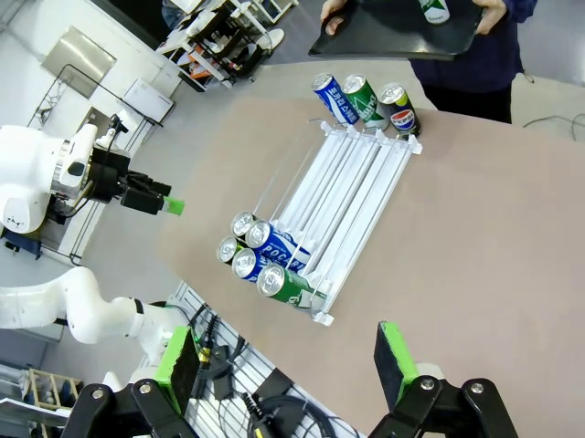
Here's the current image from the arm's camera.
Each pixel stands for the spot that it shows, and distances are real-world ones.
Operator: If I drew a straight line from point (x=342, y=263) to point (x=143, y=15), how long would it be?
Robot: 14.6ft
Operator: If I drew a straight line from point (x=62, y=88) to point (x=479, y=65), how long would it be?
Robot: 14.3ft
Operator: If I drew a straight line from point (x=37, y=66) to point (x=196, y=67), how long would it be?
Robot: 7.1ft
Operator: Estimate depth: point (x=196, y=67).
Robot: 9.9ft
